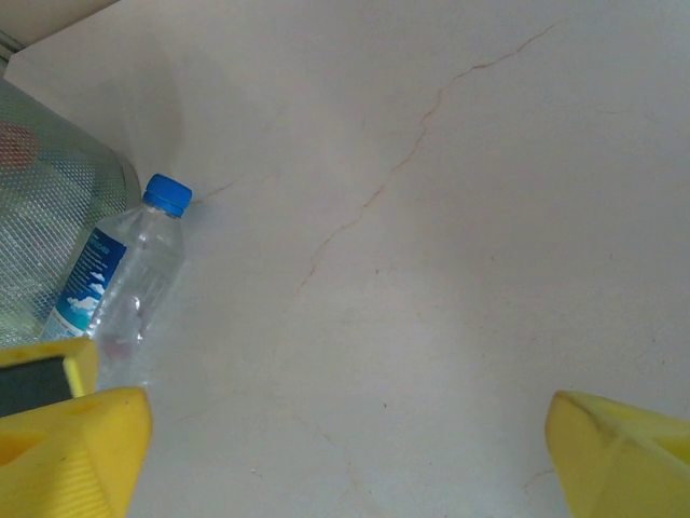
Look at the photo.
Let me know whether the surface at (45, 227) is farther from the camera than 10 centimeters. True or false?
true

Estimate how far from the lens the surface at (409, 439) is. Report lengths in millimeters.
roughly 211 millimeters

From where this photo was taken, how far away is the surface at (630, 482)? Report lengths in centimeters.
roughly 6.8 centimeters

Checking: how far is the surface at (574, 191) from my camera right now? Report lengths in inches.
roughly 8.3 inches

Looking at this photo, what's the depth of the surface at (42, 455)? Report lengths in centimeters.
roughly 6.4 centimeters

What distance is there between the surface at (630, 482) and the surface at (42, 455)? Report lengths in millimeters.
roughly 93 millimeters

